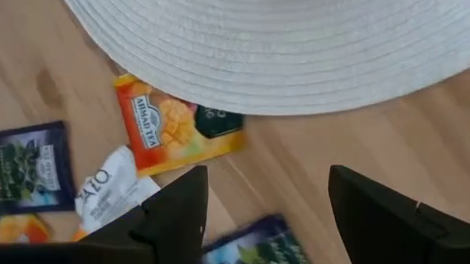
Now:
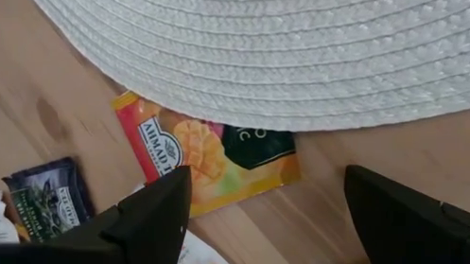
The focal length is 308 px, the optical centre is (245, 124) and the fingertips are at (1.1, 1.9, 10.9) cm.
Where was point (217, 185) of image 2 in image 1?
[184, 149]
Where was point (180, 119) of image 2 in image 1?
[165, 98]
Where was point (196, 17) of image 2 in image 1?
[190, 32]
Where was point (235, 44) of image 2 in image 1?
[214, 53]
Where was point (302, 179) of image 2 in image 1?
[244, 148]
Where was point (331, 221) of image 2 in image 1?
[259, 179]
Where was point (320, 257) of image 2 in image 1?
[248, 205]
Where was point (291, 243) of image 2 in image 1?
[230, 195]
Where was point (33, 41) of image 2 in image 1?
[50, 24]
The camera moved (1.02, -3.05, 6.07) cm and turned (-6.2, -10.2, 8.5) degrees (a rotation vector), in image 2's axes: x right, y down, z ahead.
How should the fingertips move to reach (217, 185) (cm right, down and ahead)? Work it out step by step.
Same point in image 1: (184, 149)
Lens distortion: small
Without the rotation = (184, 149) rotated by (6.2, 10.2, -8.5) degrees = (241, 120)
Shift in y = 120 − 185 = -65 px
Pixels from centre = 120 − 124 = -4 px
Depth = (focal length × move down − pixels from centre × move ahead) / shift = (308 × (-3.05) − (-4) × 6.07) / (-65) = (-939.4 − (-24.28)) / (-65) = -915.12 / (-65) = 14.1 cm
Right of the camera = (x − centre x) × depth / focal length = (217 − 245) × 14.1 / 308 = -1.3 cm
Down from the camera = (y − centre y) × depth / focal length = (185 − 124) × 14.1 / 308 = 2.8 cm
Offset = (right, down, depth) − fingertips = (-1.3, 2.8, 14.1) − (1.1, 1.9, 10.9) = (-2.4, 0.9, 3.2) cm
If I closed now, would that point be between the fingertips? no
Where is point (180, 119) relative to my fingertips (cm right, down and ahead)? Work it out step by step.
Same point in image 1: (165, 98)
Lens distortion: small
Without the rotation = (165, 98) rotated by (6.2, 10.2, -8.5) degrees = (215, 73)
Shift in y = 73 − 119 = -46 px
Pixels from centre = 73 − 124 = -51 px
Depth = (focal length × move down − pixels from centre × move ahead) / shift = (308 × (-3.05) − (-51) × 6.07) / (-46) = (-939.4 − (-309.57)) / (-46) = -629.83 / (-46) = 13.7 cm
Right of the camera = (x − centre x) × depth / focal length = (180 − 245) × 13.7 / 308 = -2.9 cm
Down from the camera = (y − centre y) × depth / focal length = (119 − 124) × 13.7 / 308 = -0.2 cm
Offset = (right, down, depth) − fingertips = (-2.9, -0.2, 13.7) − (1.1, 1.9, 10.9) = (-4.0, -2.1, 2.8) cm
If I closed now, would that point be between the fingertips? no
